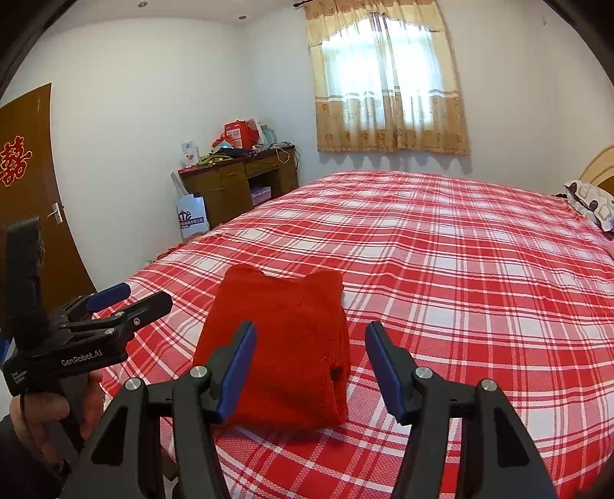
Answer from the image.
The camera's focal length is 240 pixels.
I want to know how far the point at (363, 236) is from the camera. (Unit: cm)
Measured from the camera, the point at (363, 236) is 56.0 centimeters away.

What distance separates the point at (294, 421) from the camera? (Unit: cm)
The distance between the camera and the point at (294, 421) comes out to 19.6 centimeters.

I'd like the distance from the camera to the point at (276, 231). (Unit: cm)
From where the picture was taken, the point at (276, 231) is about 64.8 centimeters away.

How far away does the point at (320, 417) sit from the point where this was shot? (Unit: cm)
In camera coordinates, the point at (320, 417) has a depth of 19.3 centimeters.

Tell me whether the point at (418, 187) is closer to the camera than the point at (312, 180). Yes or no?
Yes

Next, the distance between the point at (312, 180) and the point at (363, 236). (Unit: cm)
The actual distance between the point at (312, 180) and the point at (363, 236) is close to 187.6 centimeters.

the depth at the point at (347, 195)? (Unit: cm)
From the viewpoint of this photo, the point at (347, 195) is 88.1 centimeters away.

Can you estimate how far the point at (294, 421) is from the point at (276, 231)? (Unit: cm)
distance from the point at (276, 231) to the point at (294, 421) is roughly 51.9 centimeters

